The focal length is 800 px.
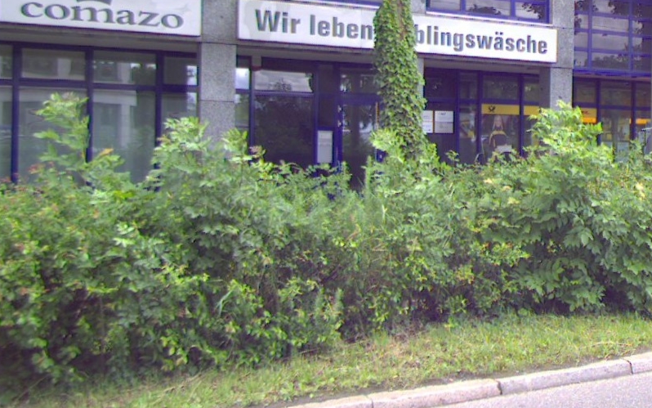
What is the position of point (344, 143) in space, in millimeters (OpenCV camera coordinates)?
(555, -1613, 22660)

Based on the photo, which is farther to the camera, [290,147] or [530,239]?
[290,147]

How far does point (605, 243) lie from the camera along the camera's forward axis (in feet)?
20.2

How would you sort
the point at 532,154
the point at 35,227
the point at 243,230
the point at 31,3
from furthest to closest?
the point at 31,3 > the point at 532,154 > the point at 243,230 > the point at 35,227

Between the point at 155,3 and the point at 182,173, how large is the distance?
31.6ft

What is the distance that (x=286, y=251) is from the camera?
5.47 m

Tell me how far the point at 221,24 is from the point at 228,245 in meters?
10.2

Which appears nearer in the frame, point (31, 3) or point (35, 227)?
point (35, 227)

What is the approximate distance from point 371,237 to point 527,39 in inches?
479

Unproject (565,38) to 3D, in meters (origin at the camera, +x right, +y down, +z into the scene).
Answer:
(5.31, -3.53, 17.21)

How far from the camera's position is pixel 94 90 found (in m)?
17.1

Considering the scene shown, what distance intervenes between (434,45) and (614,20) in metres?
5.64

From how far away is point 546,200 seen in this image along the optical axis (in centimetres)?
629

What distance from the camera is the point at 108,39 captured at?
1667cm

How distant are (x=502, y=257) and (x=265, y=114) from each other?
12.4m

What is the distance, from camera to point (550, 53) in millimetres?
17015

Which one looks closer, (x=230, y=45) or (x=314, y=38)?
(x=314, y=38)

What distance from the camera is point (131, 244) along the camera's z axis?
5019 mm

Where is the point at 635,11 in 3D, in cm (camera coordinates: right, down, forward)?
(761, -459, 1874)

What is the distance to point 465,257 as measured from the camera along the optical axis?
5.95m

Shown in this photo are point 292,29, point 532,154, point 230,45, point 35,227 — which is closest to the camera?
point 35,227

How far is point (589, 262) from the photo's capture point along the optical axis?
6.24 m

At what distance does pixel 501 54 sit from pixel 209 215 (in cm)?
1262
